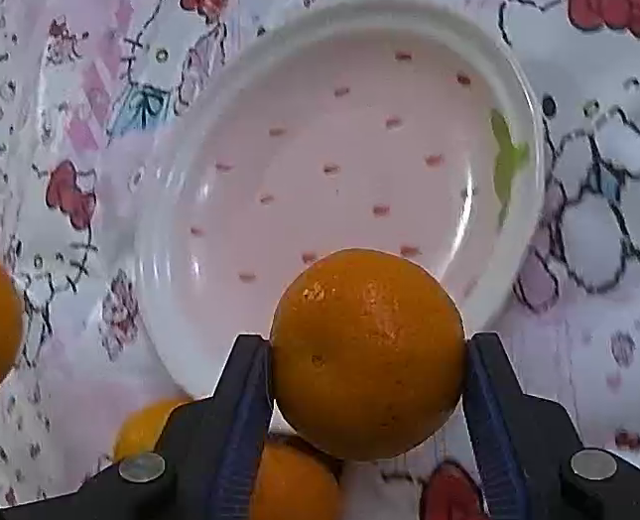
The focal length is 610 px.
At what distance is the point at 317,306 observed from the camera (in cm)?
12.5

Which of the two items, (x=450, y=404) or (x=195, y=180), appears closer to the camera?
(x=450, y=404)

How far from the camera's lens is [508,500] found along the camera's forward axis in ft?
0.269

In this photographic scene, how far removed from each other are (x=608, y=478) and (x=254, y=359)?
69 millimetres

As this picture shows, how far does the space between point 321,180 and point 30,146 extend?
0.244 meters

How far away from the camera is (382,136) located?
275 millimetres

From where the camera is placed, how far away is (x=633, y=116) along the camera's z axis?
19.8 cm

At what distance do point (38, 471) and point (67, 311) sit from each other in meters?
0.095

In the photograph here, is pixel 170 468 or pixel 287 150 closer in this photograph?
pixel 170 468

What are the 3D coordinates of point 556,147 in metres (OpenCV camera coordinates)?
(0.089, -0.042, 0.218)

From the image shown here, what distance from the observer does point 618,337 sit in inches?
7.13

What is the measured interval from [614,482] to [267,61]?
27.5 cm

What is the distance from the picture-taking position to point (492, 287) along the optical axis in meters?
0.199

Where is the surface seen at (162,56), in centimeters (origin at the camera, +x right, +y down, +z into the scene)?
(-10.4, -13.0, 37.4)

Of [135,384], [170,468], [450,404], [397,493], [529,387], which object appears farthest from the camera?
[135,384]

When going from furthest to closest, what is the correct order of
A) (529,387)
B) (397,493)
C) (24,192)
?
(24,192), (397,493), (529,387)

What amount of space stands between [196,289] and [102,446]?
94 mm

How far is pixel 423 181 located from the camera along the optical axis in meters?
0.256

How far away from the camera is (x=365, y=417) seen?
0.120 meters

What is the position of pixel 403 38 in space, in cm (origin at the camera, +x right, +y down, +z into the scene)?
(3.8, -10.1, 26.7)

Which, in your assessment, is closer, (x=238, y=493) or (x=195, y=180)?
(x=238, y=493)

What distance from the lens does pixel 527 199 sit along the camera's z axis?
203 millimetres

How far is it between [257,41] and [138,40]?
13.7 cm
